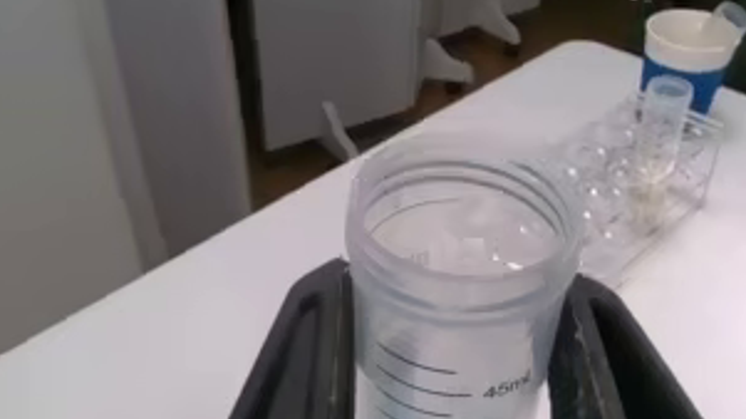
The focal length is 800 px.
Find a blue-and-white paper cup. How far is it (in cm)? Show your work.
Pixel: (690, 50)
Edge pixels: (646, 38), (724, 70)
Apparent size = sqrt((724 - 646)^2 + (70 - 38)^2) = 84 px
Physical size: about 6.9 cm
Distance = focal length * physical size / apparent size = 800 * 6.9 / 84 = 65.7 cm
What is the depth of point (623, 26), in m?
2.340
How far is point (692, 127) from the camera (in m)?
0.708
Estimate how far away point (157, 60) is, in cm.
121.4
